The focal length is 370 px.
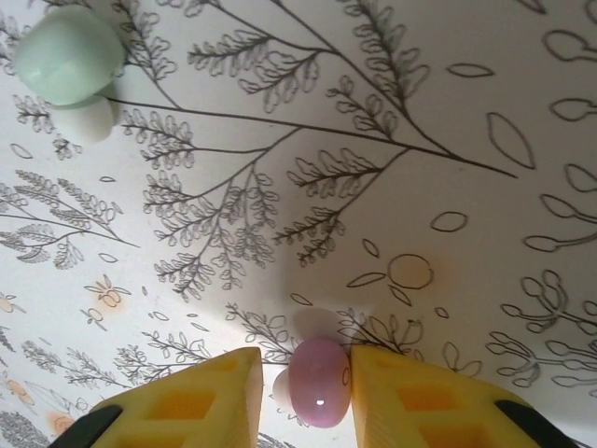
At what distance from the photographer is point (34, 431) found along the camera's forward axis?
0.204 meters

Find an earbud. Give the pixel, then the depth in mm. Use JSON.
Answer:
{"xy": [318, 385], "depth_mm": 86}

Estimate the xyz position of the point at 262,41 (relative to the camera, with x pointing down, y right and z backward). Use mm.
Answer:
(-32, -7, -65)

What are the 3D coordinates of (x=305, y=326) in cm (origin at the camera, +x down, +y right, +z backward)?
(2.6, 0.1, -9.3)

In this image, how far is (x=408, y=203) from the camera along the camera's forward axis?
0.069 m

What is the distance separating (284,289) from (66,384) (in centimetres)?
13.5

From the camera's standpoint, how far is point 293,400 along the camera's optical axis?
9.1 cm

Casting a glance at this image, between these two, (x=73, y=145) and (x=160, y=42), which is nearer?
(x=160, y=42)

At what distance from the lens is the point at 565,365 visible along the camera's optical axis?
0.240 feet

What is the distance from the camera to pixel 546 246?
64 millimetres

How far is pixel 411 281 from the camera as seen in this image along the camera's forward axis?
7.7 cm

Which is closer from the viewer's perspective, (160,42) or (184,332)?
(160,42)

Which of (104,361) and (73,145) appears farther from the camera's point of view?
(104,361)

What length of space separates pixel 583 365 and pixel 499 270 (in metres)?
0.027

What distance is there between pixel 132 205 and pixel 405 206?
6.9cm

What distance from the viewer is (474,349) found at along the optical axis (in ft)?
0.259

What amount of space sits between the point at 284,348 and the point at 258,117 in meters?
0.062

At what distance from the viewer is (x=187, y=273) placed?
0.326ft
